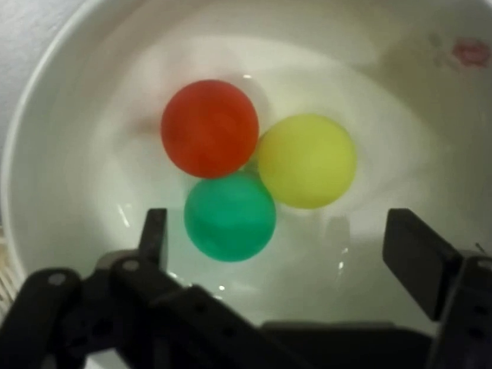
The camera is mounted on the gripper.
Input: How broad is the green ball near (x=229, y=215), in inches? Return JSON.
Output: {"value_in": 1.6}
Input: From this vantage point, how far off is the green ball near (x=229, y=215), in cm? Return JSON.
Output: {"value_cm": 18.9}
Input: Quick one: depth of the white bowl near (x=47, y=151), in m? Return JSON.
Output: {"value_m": 0.153}
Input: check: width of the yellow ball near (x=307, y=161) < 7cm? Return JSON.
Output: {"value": true}
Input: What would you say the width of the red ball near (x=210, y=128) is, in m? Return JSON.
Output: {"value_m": 0.042}
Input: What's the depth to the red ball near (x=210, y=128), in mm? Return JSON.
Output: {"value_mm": 176}
